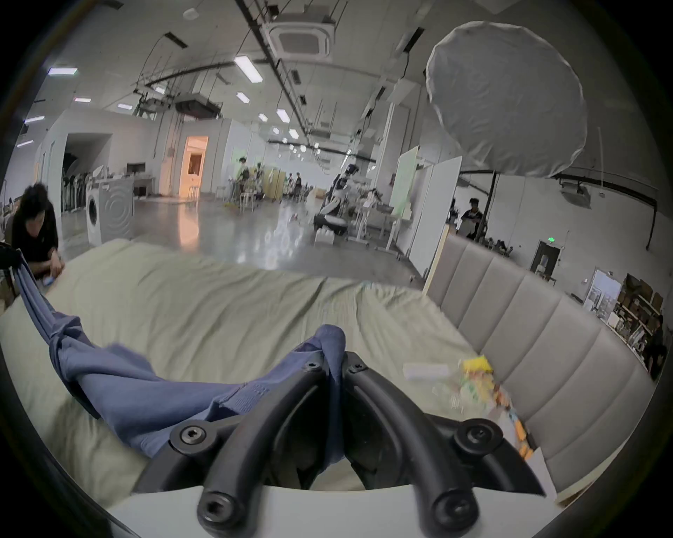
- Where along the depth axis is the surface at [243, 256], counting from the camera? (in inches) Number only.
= 87.9
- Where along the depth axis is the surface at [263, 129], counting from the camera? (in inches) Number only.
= 234.3
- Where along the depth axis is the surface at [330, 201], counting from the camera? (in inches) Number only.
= 155.2
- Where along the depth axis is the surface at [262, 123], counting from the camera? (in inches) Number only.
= 228.7
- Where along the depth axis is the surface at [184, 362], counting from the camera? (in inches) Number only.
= 13.3
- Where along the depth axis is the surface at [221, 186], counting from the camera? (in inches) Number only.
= 216.1
